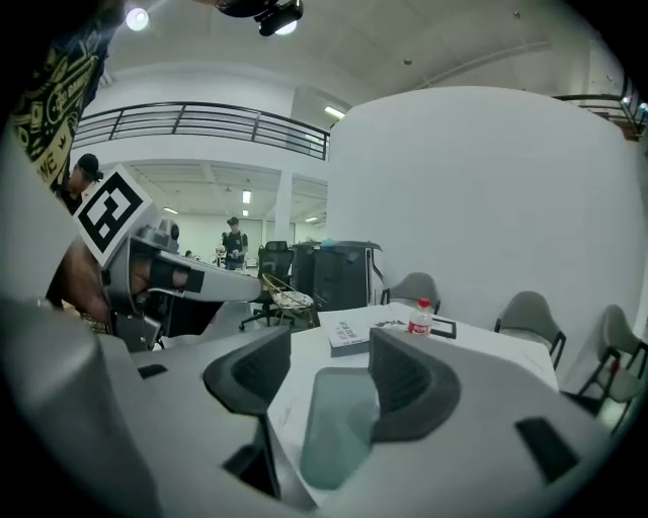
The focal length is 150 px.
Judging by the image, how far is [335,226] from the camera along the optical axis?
2731 millimetres

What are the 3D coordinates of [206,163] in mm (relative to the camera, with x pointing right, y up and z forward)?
(-2066, 1568, 1954)

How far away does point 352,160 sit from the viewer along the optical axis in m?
2.289

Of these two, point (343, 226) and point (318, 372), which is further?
point (343, 226)

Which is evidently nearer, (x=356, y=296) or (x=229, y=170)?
(x=356, y=296)

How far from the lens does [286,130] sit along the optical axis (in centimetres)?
264.6

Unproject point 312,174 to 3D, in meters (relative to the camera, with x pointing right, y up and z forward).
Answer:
(-0.295, 1.598, 2.799)

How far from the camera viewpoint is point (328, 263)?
142.7 cm

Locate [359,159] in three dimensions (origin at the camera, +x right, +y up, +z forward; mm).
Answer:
(511, 1503, 2130)

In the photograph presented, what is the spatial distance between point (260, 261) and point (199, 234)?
4.255 metres

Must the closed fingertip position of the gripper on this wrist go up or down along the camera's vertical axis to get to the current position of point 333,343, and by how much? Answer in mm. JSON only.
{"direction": "down", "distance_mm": 163}

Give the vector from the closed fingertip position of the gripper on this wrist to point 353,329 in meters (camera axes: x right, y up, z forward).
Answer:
(0.083, -0.160, 0.302)

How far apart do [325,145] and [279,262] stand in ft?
9.372

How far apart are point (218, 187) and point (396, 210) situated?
408.8 centimetres

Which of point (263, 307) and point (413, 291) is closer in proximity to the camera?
point (413, 291)

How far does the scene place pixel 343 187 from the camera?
2.525 m

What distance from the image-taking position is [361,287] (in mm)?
1420

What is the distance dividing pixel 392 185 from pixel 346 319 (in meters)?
1.731

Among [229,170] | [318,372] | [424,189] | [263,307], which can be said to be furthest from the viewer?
[229,170]

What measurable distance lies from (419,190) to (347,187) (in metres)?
1.310

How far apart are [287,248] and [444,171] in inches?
84.03

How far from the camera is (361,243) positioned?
4.947ft

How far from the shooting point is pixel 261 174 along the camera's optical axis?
3.053 m

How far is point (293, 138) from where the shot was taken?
2.739 metres

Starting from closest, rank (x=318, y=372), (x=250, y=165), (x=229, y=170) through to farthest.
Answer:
(x=318, y=372), (x=250, y=165), (x=229, y=170)

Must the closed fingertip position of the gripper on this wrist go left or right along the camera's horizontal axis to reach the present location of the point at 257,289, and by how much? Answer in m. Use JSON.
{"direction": "left", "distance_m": 0.063}

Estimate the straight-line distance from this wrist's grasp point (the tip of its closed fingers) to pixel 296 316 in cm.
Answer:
213.7
